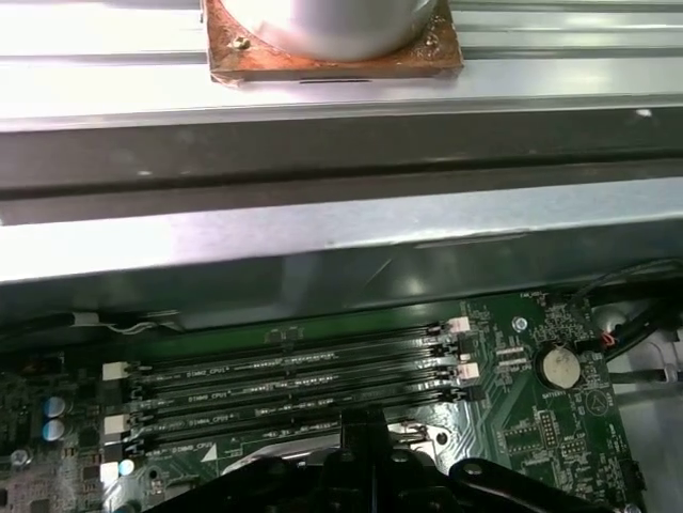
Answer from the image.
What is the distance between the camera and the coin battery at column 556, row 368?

The coin battery at column 556, row 368 has a depth from the camera of 20.6 cm.

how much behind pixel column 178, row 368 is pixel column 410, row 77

Seen from the camera, pixel column 410, row 77 lies further off than pixel column 178, row 368 by about 8.4 cm.

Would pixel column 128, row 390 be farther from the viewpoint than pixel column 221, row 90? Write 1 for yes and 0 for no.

0

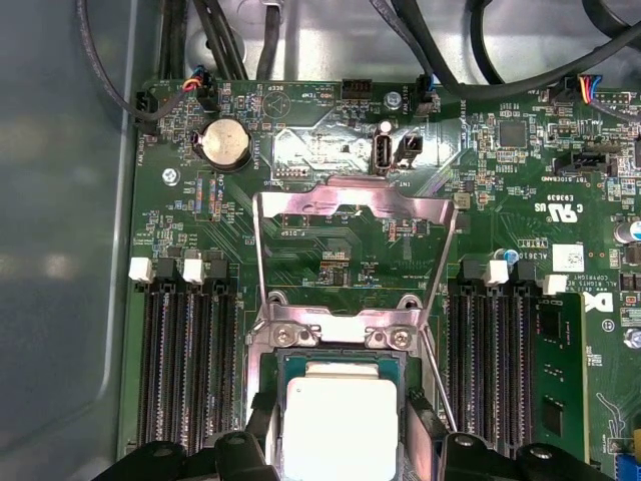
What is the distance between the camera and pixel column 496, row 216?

Pixel column 496, row 216 has a depth from the camera of 16.7 cm.

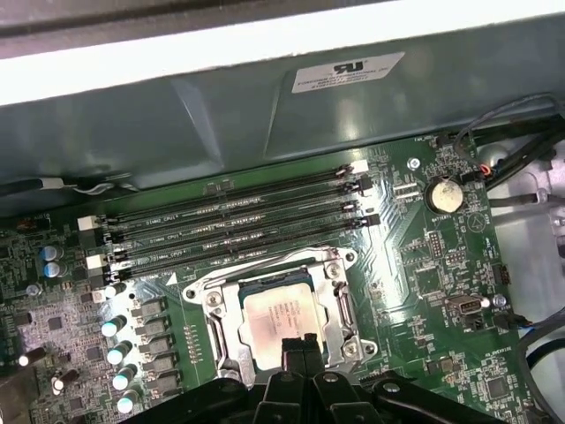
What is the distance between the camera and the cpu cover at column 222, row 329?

The cpu cover at column 222, row 329 has a depth from the camera of 19.4 cm.

